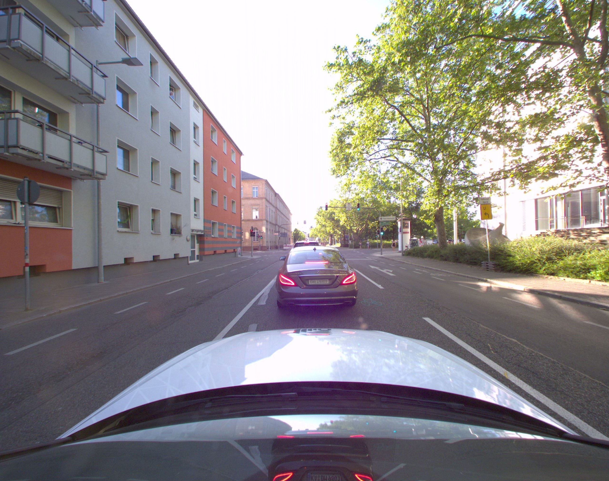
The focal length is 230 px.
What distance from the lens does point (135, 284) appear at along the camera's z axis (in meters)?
9.14

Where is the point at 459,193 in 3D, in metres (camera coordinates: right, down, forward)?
(13.82, -4.14, 20.38)

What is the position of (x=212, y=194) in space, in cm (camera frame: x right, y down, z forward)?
(-829, -406, 2106)

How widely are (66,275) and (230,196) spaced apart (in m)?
17.1

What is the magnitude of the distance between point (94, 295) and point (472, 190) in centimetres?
2141

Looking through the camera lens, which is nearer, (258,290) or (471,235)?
(258,290)

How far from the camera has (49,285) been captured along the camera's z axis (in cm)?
781

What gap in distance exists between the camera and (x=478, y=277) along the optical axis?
9.43 metres

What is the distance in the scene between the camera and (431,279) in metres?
9.15

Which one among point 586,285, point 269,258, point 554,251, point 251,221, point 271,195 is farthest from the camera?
point 271,195

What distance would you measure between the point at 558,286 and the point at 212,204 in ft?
68.3

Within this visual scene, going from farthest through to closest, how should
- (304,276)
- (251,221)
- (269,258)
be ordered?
(251,221) → (269,258) → (304,276)

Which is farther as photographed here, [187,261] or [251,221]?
[251,221]

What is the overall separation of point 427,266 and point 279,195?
160 ft

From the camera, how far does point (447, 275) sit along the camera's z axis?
10.4 m

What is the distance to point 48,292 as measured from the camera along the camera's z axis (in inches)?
300

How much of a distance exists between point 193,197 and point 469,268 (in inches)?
706

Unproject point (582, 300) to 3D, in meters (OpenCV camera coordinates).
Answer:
(6.99, 1.48, 5.68)

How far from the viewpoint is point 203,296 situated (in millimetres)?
7192

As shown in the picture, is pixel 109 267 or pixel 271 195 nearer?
pixel 109 267

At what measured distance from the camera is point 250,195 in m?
45.0

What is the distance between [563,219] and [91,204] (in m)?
34.0

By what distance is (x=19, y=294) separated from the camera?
23.1ft
